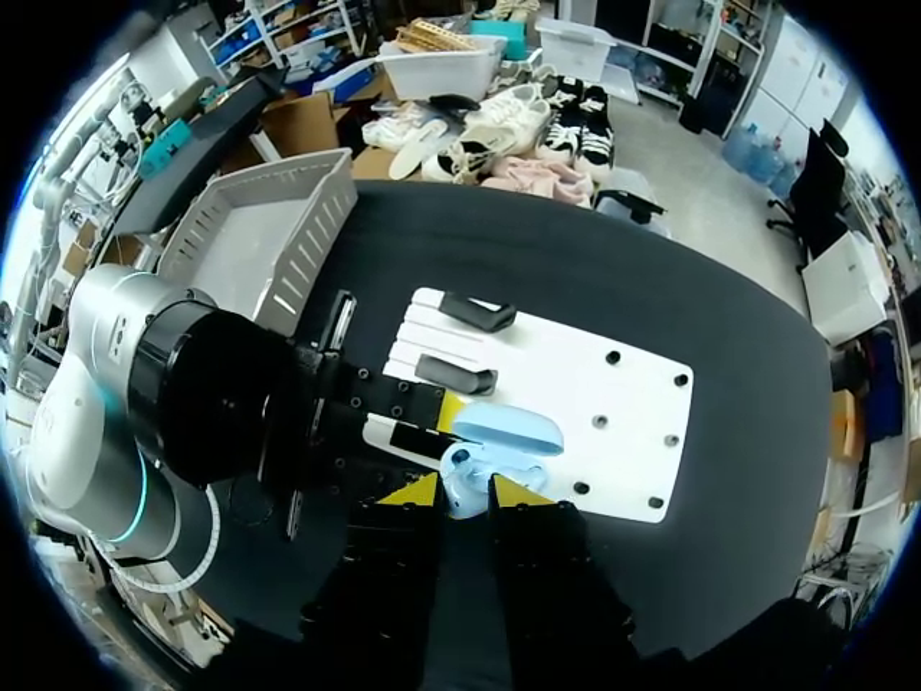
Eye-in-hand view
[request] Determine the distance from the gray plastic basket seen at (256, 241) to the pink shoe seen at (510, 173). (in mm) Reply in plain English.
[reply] Estimated: 481 millimetres.
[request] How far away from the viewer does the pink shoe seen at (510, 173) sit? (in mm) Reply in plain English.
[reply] Its depth is about 521 millimetres.
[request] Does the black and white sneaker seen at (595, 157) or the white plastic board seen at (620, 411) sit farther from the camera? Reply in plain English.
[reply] The black and white sneaker, I'd say.
